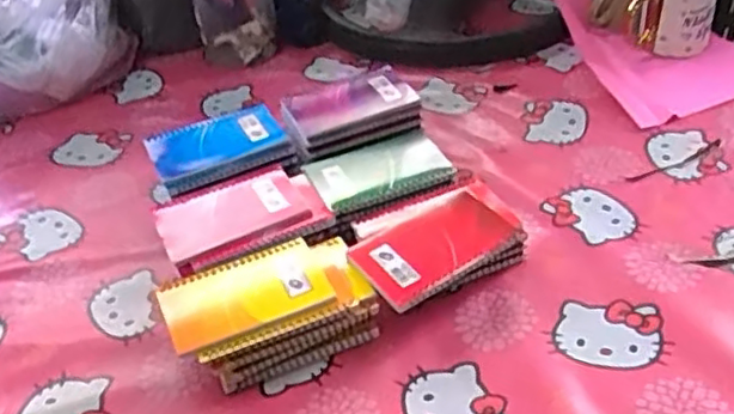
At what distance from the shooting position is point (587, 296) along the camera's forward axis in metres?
0.656

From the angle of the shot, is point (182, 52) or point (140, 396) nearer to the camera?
point (140, 396)

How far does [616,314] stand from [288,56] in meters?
0.558

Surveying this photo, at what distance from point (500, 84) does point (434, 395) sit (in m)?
0.451

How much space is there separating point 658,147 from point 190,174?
0.483 meters

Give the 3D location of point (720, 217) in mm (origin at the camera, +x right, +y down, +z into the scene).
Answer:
(328, 9, 718)

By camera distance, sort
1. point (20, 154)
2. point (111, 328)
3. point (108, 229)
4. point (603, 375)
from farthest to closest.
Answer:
point (20, 154) > point (108, 229) > point (111, 328) > point (603, 375)

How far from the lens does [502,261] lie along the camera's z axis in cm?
67.8

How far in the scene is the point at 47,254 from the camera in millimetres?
764

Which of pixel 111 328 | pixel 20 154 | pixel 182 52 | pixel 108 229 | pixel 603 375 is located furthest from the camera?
pixel 182 52

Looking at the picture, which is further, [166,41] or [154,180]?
[166,41]

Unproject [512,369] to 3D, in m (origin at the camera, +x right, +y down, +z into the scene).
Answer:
(0.114, 0.127, 0.606)

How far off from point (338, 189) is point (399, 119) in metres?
0.112

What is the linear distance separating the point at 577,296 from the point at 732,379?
134 mm

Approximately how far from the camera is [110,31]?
985mm

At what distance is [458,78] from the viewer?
3.063 feet

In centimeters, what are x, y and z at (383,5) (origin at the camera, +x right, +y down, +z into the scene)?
(2.2, -27.2, 104.3)

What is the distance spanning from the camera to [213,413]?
23.86 inches

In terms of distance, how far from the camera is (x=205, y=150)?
2.638ft

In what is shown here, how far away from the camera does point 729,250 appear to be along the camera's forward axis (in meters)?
0.681

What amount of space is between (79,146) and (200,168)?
20.4 centimetres

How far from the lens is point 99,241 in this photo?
772 millimetres

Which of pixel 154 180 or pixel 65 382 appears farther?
pixel 154 180
